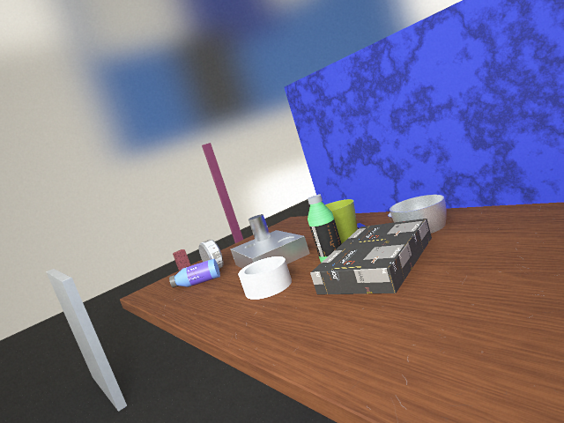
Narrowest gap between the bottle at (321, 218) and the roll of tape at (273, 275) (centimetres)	8.2
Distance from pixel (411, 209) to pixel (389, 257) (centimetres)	31.7
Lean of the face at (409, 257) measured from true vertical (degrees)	0
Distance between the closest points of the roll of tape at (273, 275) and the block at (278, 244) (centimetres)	3.8
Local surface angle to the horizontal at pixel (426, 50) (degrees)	90
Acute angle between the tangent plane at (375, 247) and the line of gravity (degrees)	90
